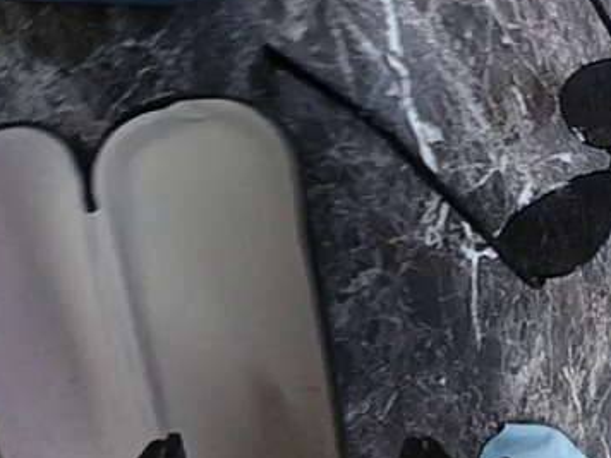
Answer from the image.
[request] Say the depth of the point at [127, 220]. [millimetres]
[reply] 153 mm
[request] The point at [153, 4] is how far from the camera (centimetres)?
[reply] 15.6 cm
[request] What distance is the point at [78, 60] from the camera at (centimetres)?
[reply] 15.6 cm
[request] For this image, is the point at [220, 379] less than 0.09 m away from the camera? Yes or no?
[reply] no
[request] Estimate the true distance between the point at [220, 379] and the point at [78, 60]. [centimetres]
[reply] 9.9 cm
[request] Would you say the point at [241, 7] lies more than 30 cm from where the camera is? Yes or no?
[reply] no
